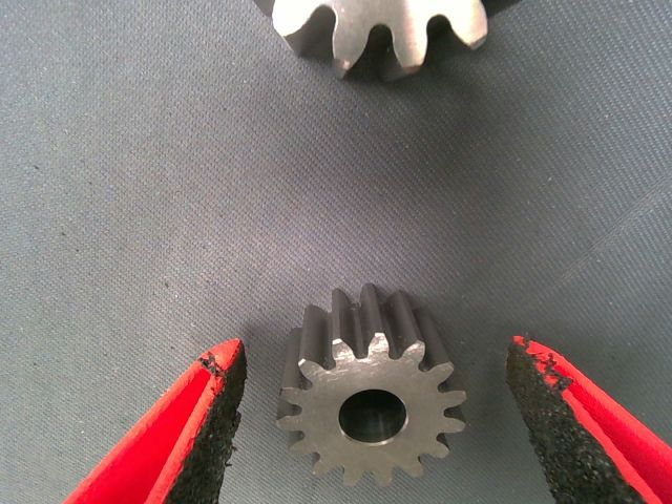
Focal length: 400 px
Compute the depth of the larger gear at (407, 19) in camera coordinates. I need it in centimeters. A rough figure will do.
Around 6 centimeters.

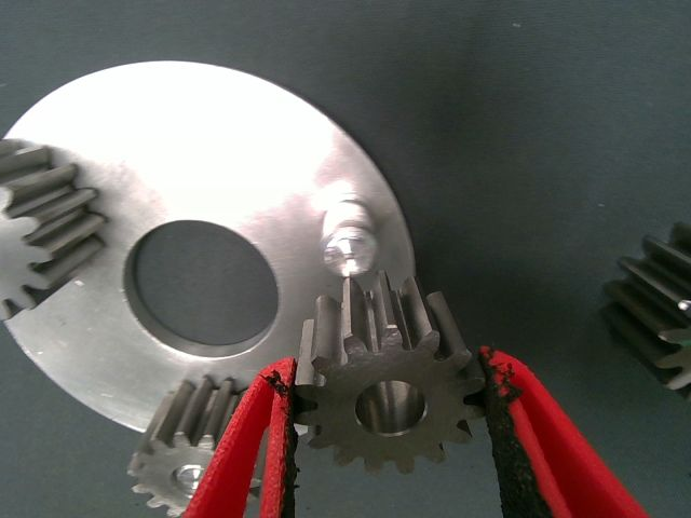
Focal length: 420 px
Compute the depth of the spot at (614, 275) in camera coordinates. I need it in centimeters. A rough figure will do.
Around 14 centimeters.

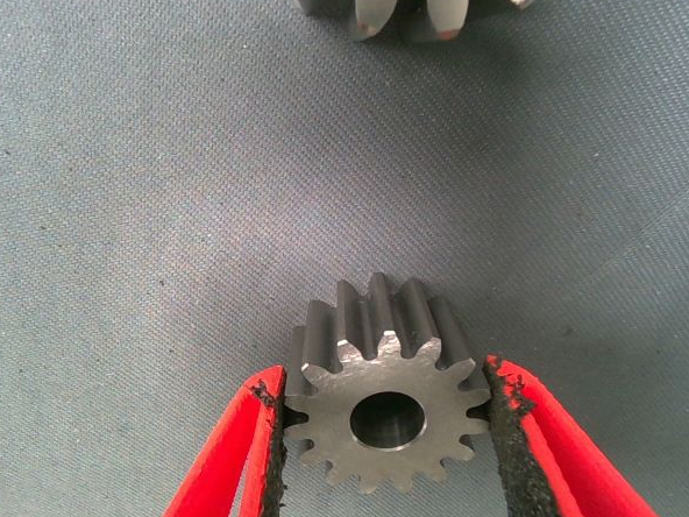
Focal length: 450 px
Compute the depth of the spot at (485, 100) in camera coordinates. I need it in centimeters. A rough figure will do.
Around 9 centimeters.

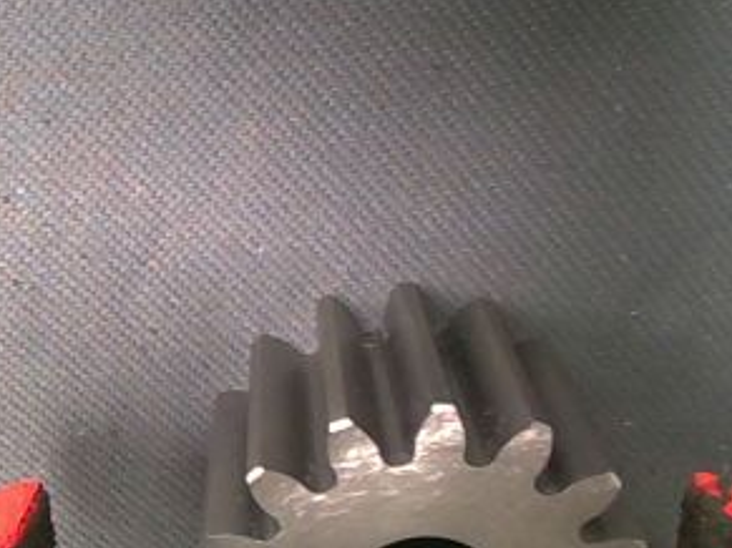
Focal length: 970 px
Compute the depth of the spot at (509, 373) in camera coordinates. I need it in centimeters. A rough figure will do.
Around 9 centimeters.

